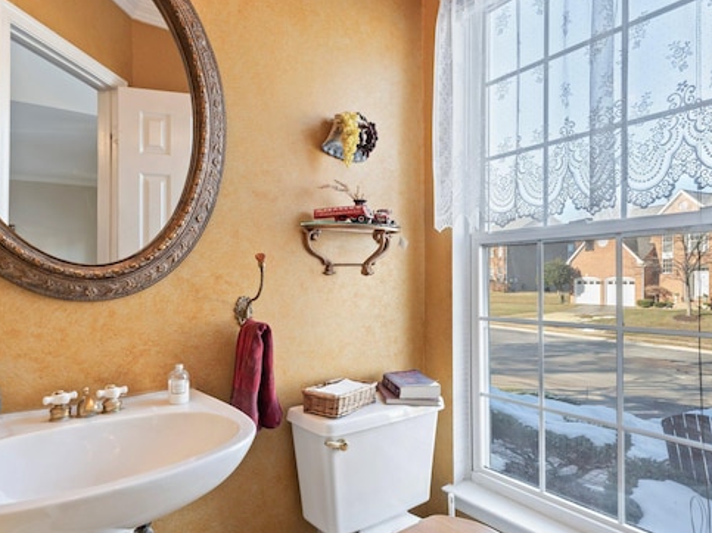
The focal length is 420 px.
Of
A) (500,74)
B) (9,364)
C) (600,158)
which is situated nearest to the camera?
(9,364)

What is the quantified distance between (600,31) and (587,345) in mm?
965

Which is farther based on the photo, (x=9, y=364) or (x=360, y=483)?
(x=360, y=483)

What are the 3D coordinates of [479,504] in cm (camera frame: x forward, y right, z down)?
(157, 46, 90)

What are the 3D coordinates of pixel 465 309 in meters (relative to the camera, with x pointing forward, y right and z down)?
(1.77, 0.45, 0.18)

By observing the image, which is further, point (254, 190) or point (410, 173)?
point (410, 173)

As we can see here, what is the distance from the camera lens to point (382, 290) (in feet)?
5.72

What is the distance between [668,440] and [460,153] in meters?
1.15

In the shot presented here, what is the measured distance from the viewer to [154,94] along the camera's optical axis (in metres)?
1.26

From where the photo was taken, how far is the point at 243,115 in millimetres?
1419

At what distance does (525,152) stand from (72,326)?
4.91 feet

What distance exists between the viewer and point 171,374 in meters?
1.16

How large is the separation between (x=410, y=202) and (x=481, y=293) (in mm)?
491

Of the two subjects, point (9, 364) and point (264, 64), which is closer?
point (9, 364)

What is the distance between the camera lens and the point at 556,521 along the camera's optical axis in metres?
1.45

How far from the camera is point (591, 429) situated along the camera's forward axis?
4.62 ft

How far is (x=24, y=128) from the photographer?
106cm

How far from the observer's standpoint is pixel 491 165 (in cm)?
158

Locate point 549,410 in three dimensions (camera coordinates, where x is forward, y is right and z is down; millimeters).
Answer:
(1517, 692, 517)

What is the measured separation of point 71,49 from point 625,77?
1531mm

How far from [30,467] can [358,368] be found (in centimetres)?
105

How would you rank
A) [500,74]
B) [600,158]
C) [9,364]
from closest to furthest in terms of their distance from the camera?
[9,364] → [600,158] → [500,74]

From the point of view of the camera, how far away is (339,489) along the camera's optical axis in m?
1.31
